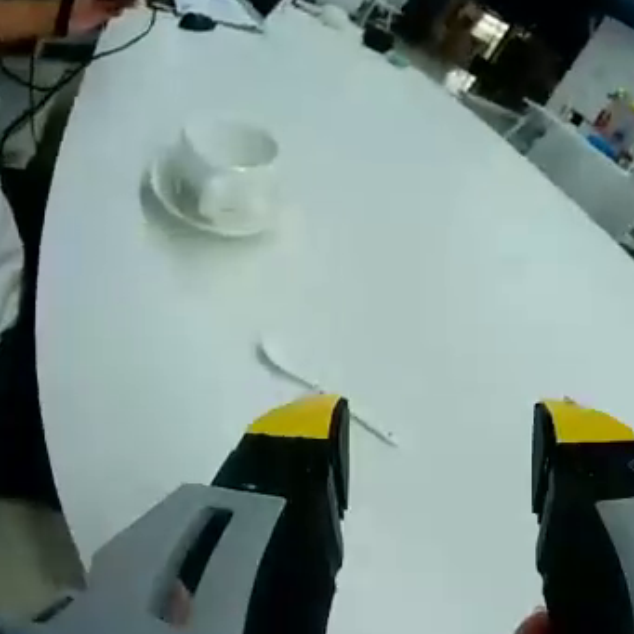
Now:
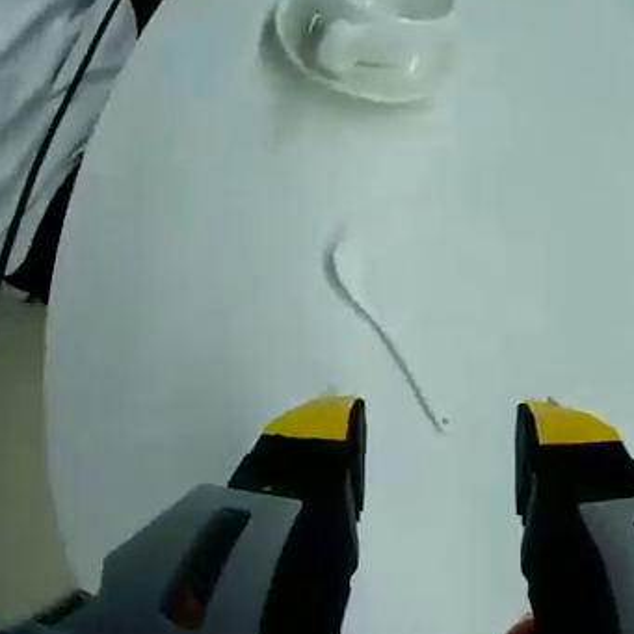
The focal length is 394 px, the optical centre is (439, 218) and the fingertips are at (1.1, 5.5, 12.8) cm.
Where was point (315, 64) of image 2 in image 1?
[195, 215]
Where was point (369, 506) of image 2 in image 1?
[351, 505]
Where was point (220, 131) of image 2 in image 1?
[139, 278]
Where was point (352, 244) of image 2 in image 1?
[271, 340]
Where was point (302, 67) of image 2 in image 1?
[184, 219]
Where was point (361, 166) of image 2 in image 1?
[251, 283]
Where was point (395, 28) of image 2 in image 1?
[239, 177]
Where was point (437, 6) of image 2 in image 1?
[266, 152]
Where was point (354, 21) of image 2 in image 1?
[215, 177]
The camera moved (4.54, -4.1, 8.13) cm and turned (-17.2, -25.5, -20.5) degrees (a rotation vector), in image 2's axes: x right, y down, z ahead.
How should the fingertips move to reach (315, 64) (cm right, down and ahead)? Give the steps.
Match in image 1: (195, 215)
Lens distortion: too large to triangulate
Estimated depth ~ 25.7 cm
Right of the camera ~ -8.9 cm
Down from the camera ~ -11.1 cm
Offset = (right, down, depth) - fingertips = (-8.9, -11.1, 25.7) - (1.1, 5.5, 12.8) = (-10.0, -16.6, 12.9) cm
If I closed now, would that point be between the fingertips? no
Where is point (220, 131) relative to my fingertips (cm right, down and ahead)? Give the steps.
Match in image 1: (139, 278)
Lens distortion: too large to triangulate
Estimated depth ~ 22.3 cm
Right of the camera ~ -14.2 cm
Down from the camera ~ -5.7 cm
Offset = (right, down, depth) - fingertips = (-14.2, -5.7, 22.3) - (1.1, 5.5, 12.8) = (-15.3, -11.2, 9.5) cm
If I closed now, would that point be between the fingertips? no
